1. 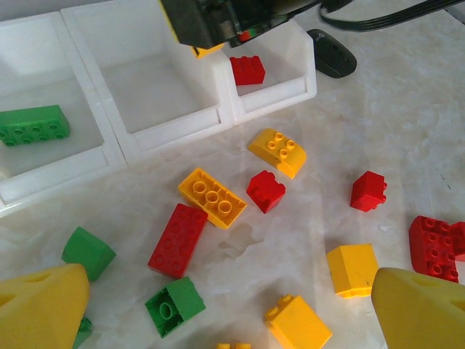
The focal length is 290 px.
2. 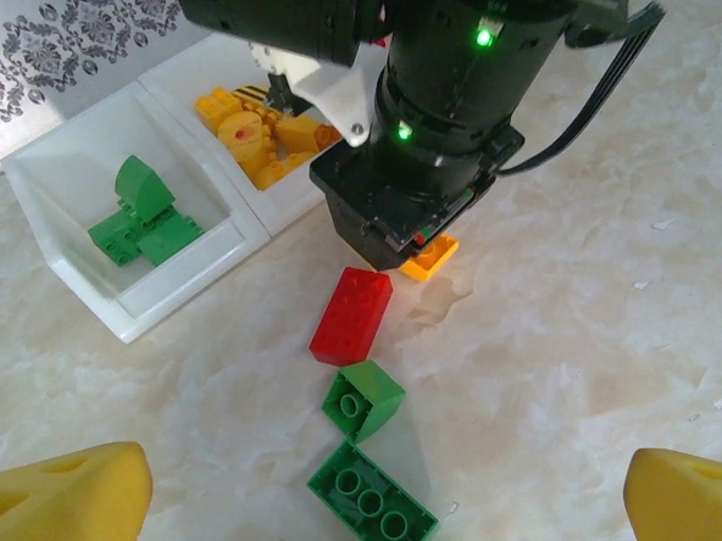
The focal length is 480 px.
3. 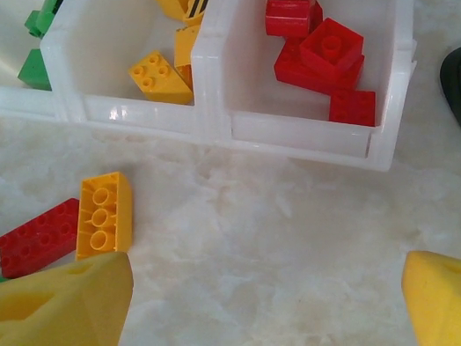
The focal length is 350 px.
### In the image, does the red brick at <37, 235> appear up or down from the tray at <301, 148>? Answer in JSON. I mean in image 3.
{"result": "down"}

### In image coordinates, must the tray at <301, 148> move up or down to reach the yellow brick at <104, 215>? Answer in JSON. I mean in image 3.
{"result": "down"}

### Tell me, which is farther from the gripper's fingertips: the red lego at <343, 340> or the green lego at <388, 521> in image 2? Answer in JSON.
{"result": "red lego"}

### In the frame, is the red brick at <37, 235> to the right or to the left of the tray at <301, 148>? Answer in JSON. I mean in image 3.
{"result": "left"}

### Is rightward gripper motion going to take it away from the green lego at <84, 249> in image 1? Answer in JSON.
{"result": true}

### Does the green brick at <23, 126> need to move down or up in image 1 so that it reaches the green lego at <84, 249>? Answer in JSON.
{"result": "down"}

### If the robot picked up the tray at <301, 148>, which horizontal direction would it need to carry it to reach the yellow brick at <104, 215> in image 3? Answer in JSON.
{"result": "left"}

